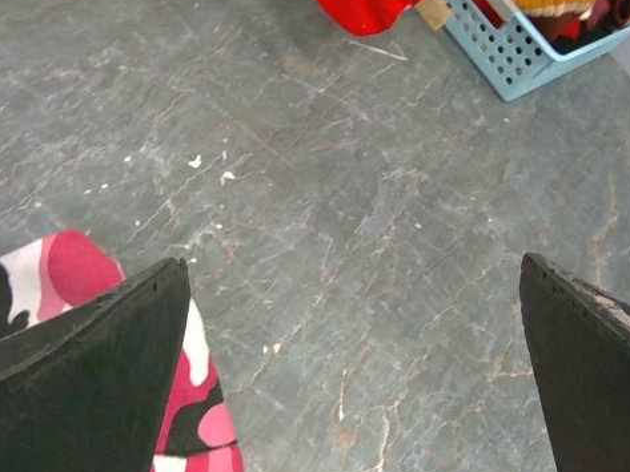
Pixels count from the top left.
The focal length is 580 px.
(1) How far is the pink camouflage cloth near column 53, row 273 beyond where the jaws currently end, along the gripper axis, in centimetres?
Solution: 7.0
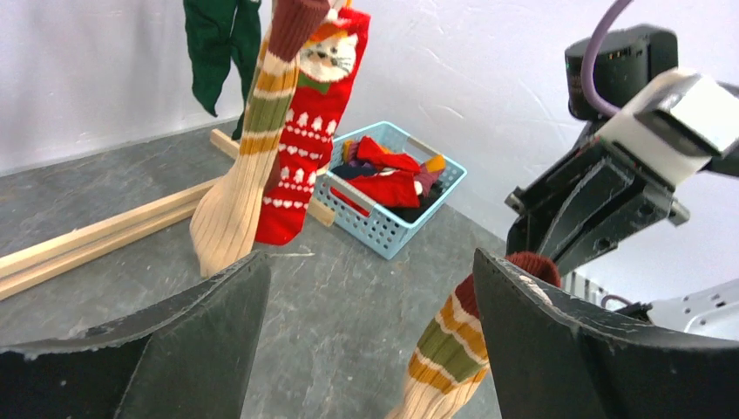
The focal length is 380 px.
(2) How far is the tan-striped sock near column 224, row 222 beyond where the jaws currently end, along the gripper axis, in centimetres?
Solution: 13.0
